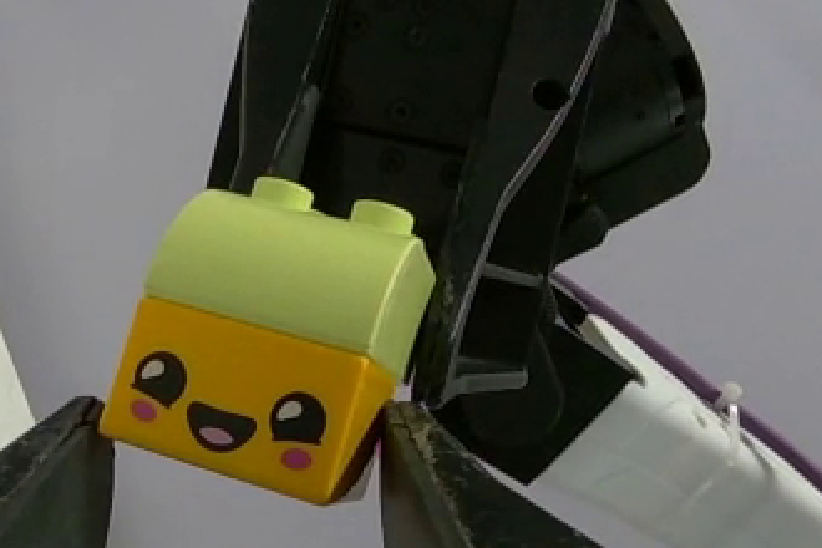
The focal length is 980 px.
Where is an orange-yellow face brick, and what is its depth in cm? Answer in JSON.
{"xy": [265, 409], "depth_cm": 12.5}
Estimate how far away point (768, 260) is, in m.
0.708
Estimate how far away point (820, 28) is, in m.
0.681
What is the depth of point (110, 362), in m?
0.743
